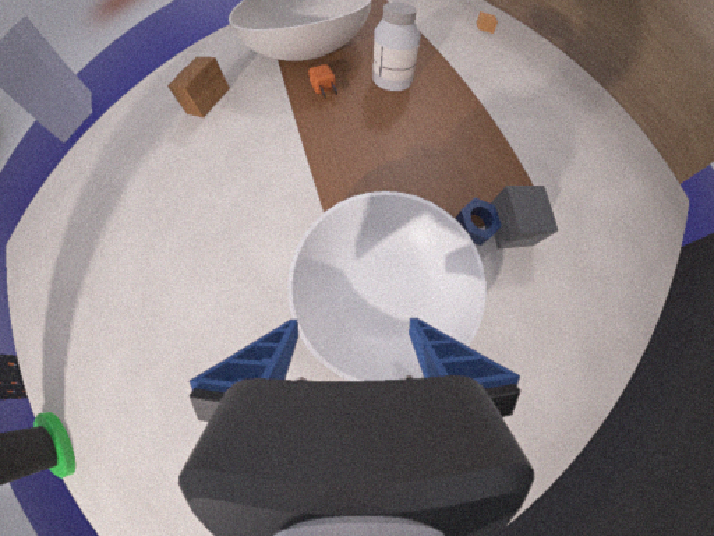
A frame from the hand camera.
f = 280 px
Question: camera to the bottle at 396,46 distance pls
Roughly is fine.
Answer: 8 inches

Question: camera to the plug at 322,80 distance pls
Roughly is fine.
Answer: 10 inches

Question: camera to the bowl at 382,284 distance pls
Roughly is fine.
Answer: 8 inches

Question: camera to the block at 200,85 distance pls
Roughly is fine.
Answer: 9 inches

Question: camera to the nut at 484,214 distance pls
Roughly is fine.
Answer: 9 inches

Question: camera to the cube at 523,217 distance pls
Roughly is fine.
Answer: 7 inches

